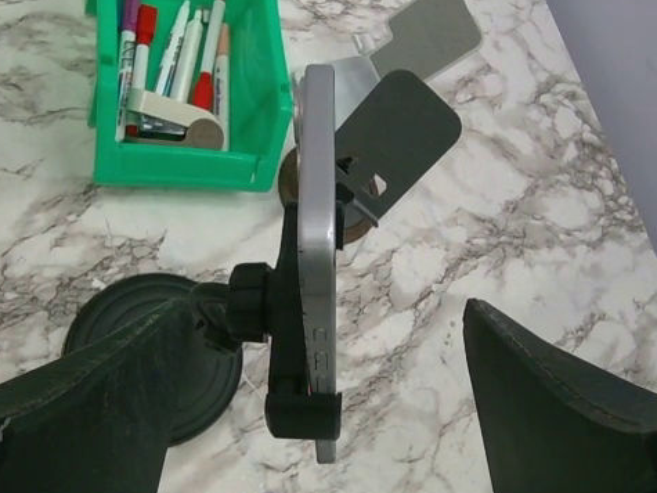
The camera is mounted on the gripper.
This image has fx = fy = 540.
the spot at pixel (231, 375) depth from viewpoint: 36.9 cm.
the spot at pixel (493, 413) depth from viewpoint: 12.0 cm.
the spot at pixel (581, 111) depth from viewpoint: 68.8 cm.
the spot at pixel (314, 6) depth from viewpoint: 51.2 cm.
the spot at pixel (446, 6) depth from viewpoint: 42.9 cm.
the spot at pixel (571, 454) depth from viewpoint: 7.8 cm.
